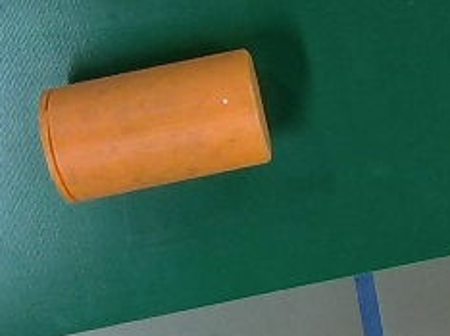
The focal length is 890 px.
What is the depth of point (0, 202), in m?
0.370
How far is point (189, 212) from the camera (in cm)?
37.6
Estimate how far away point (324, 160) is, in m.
0.374
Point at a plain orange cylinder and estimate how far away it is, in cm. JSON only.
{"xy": [174, 121], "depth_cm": 33.0}
